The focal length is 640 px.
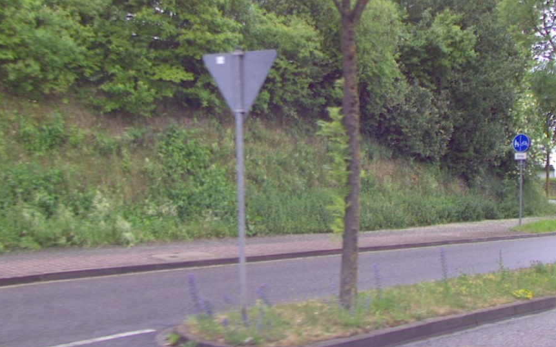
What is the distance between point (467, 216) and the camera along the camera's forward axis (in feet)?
82.7

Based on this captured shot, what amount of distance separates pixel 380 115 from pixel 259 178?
22.4ft

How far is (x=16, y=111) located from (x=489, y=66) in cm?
1836

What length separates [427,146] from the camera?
24849mm

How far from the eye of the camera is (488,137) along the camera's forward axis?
26.5 metres

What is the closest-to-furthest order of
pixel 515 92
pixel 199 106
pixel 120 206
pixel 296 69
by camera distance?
pixel 120 206 < pixel 199 106 < pixel 296 69 < pixel 515 92

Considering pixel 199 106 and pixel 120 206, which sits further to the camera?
pixel 199 106

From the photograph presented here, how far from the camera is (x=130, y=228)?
14.1m

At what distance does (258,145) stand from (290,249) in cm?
659

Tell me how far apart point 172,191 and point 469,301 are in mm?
9298

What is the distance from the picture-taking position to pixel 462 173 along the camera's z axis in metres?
27.5

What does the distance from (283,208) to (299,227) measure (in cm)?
77

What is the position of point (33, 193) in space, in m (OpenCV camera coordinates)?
(-5.14, 0.42, 13.29)

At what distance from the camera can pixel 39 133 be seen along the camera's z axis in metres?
14.4

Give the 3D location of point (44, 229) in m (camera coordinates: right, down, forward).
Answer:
(-4.65, 1.08, 12.62)

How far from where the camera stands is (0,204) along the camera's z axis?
12.6m

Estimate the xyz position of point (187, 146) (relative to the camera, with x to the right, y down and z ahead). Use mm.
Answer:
(-2402, -681, 16903)

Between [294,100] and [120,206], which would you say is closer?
[120,206]

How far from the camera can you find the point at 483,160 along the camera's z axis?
91.7 feet

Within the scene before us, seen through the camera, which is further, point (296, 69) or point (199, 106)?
point (296, 69)

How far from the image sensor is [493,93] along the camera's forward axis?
86.3 feet

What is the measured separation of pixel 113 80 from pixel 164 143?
1.98m

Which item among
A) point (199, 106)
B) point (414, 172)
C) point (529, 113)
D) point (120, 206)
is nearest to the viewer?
point (120, 206)
